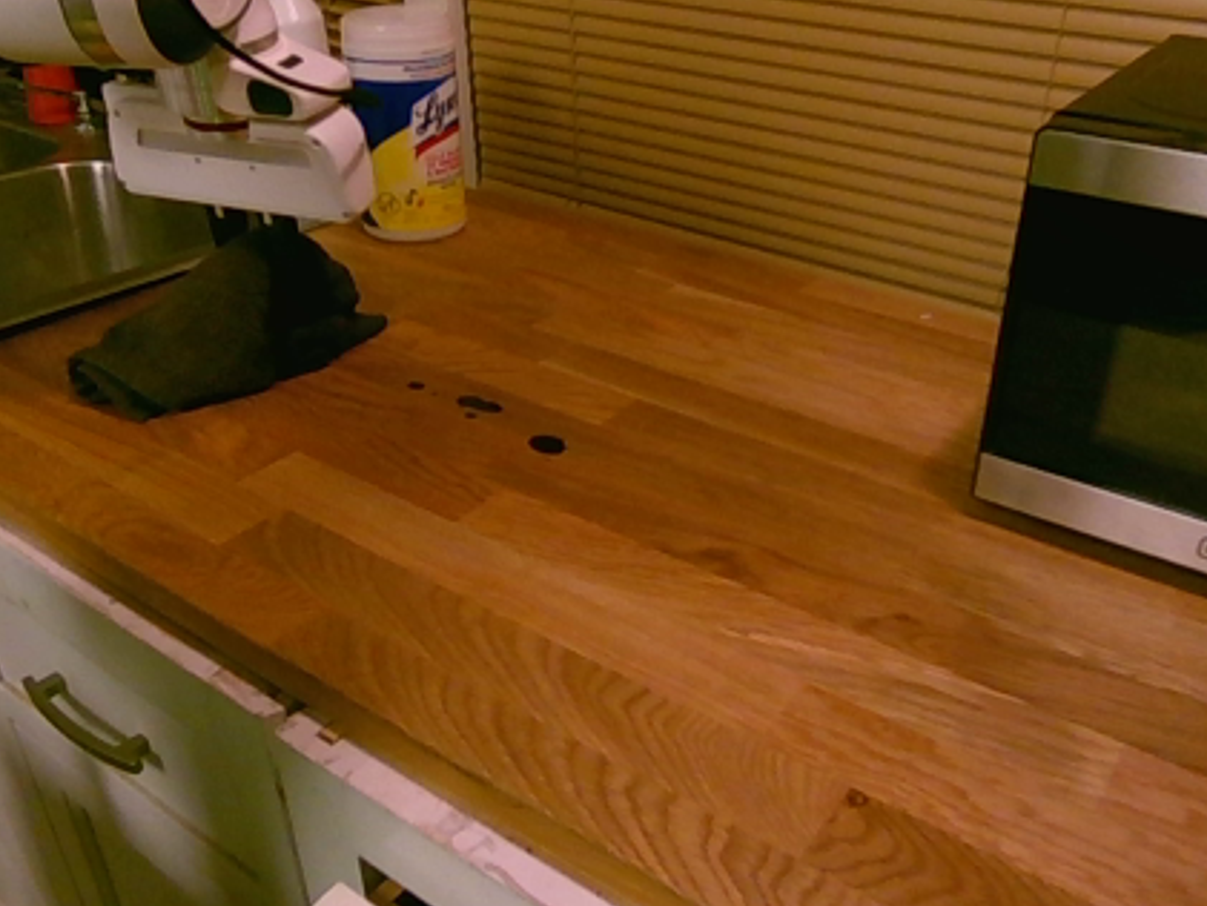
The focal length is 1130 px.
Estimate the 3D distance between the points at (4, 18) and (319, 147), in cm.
19.4
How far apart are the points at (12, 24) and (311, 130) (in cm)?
18.0
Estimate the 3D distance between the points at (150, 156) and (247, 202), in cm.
8.0
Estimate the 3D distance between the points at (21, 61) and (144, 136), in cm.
13.8
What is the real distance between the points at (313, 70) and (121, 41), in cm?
14.3
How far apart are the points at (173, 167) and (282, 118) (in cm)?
12.2
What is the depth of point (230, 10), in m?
0.676
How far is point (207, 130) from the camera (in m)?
0.774
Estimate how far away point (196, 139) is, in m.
0.801
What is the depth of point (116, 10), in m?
0.627
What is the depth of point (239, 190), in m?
0.811
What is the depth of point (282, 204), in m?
0.806
